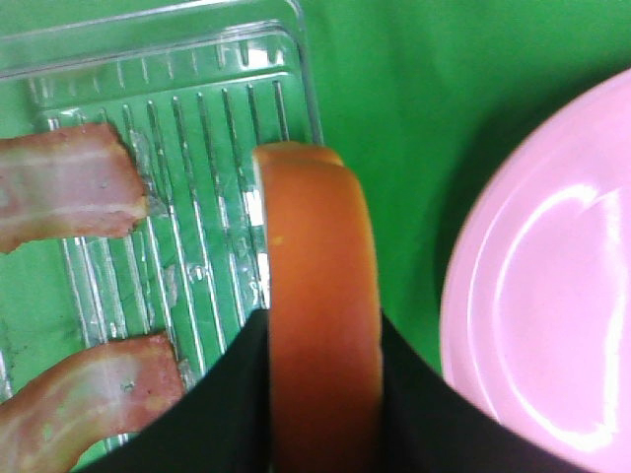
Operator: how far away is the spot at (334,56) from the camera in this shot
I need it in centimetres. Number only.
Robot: 20.2
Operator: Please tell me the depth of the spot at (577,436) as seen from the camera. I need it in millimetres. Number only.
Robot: 210
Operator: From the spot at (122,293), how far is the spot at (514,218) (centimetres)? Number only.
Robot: 17.1
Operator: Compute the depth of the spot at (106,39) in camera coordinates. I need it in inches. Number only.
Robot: 8.2
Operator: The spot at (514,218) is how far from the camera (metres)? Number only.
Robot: 0.190
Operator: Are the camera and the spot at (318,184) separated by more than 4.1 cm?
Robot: Yes.
